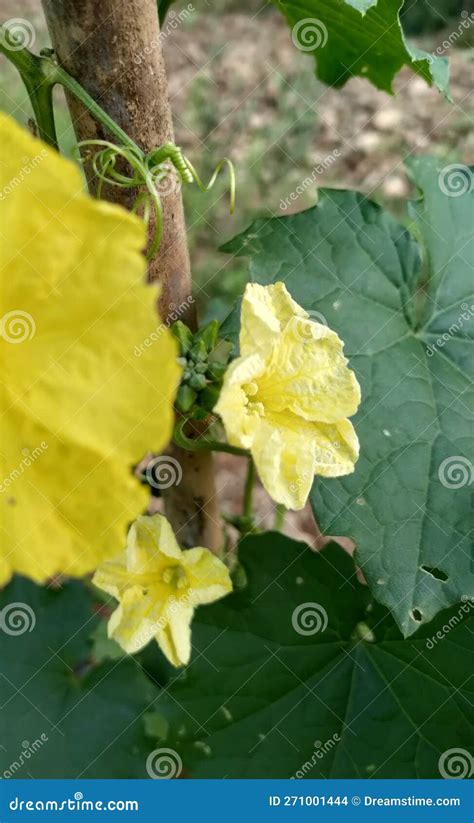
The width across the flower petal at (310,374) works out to 2.2 cm.
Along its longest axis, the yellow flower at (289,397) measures 5.4 cm.
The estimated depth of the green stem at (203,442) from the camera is 35.2 cm.
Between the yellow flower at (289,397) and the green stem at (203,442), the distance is 4.9 cm.
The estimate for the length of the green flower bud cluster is 2.4 cm.
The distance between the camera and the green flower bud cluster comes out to 32.6 cm.
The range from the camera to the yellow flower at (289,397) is 31.0 cm.
